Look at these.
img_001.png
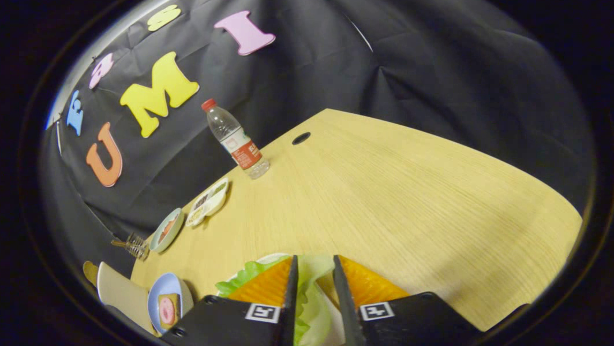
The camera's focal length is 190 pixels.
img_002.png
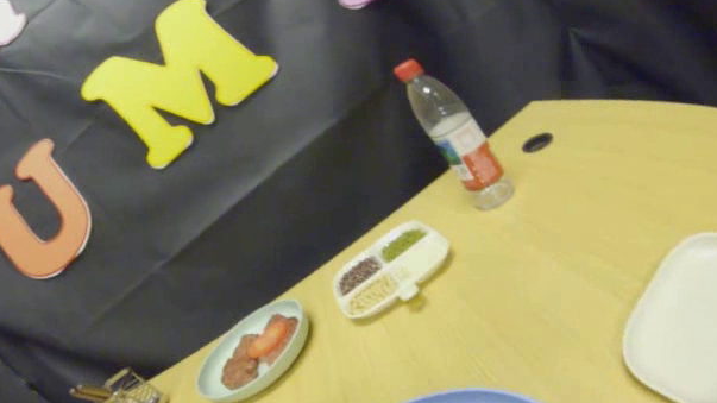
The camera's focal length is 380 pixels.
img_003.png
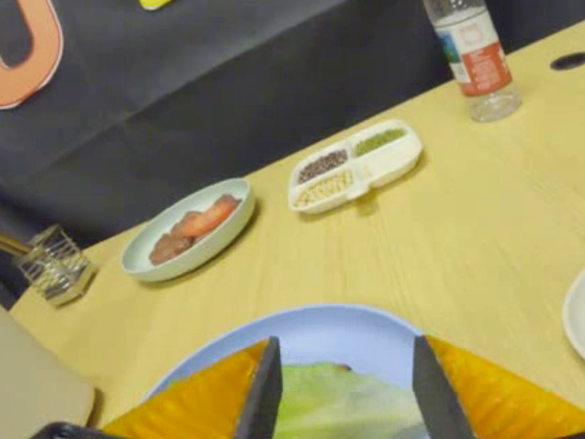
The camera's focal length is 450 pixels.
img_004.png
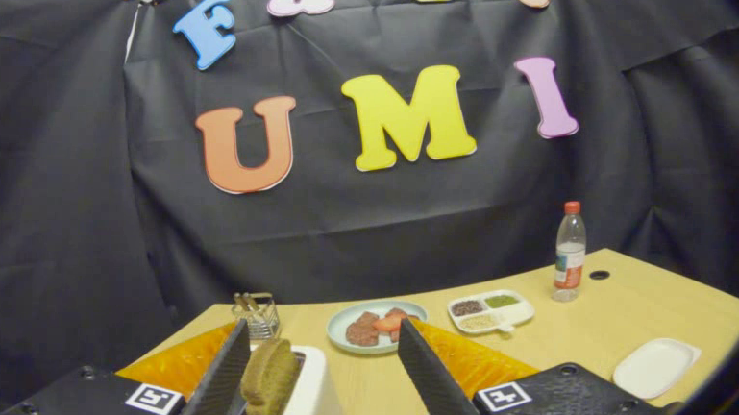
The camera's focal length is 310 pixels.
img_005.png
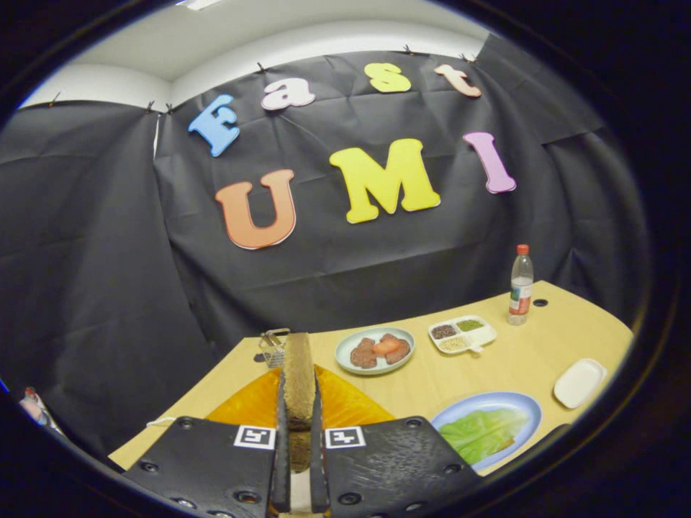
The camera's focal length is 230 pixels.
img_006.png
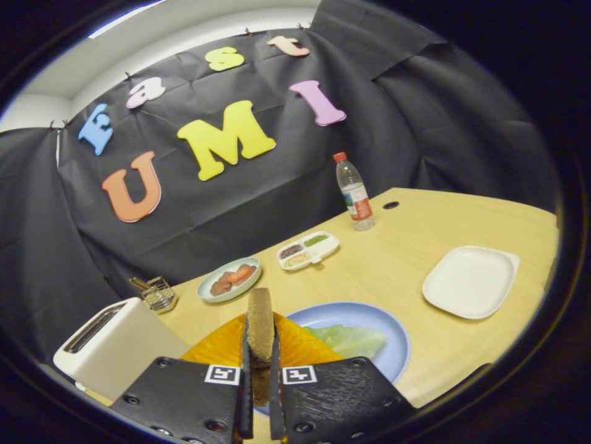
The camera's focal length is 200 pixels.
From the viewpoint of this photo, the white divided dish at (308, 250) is 54cm away.
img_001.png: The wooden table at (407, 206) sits 17cm from the camera.
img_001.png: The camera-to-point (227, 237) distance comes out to 29cm.
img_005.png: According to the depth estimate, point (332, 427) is 7cm from the camera.
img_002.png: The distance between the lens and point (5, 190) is 63cm.
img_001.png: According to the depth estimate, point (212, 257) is 26cm from the camera.
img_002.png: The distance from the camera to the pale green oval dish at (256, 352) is 51cm.
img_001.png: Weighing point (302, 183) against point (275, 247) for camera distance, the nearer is point (275, 247).
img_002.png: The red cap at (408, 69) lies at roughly 46cm from the camera.
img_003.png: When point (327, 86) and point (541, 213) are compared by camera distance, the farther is point (327, 86).
